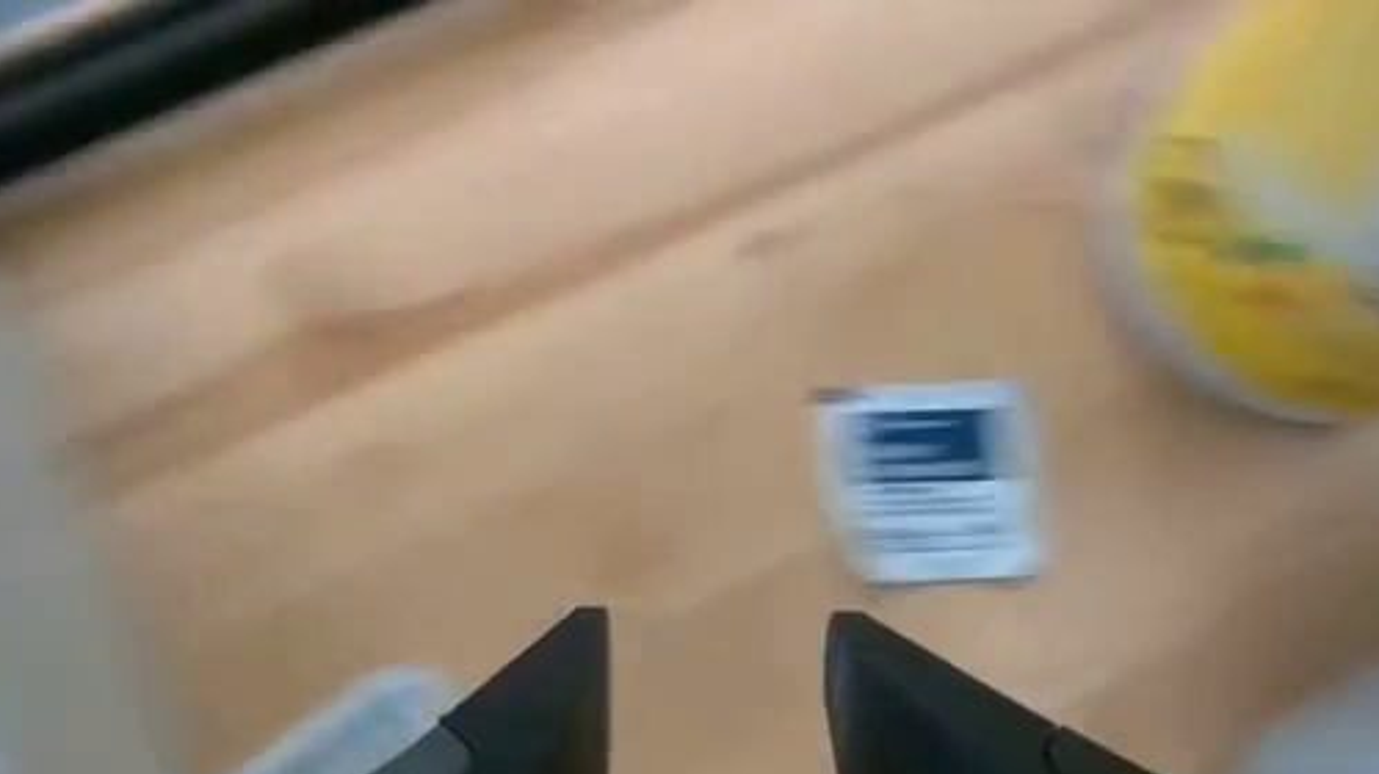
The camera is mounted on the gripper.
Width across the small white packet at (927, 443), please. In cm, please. 5.3
